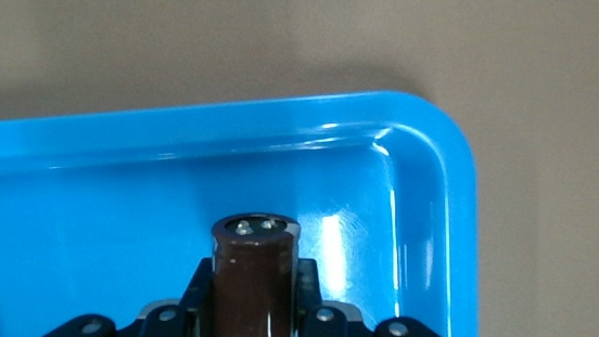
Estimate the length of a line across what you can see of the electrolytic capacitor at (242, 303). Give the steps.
Real size: about 2.6 cm
Endpoints: (212, 302), (295, 305)
Size in the image = sqrt((295 - 212)^2 + (305 - 302)^2) = 83 px
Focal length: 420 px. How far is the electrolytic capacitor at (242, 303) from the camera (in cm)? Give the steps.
Distance from the camera = focal length * real size / size in the image = 420 * 2.6 / 83 = 13.2 cm
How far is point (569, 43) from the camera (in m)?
0.185
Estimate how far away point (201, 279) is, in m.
0.144
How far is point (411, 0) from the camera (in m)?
0.182
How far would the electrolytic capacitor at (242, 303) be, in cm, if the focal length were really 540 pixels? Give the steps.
Distance from the camera = focal length * real size / size in the image = 540 * 2.6 / 83 = 16.9 cm
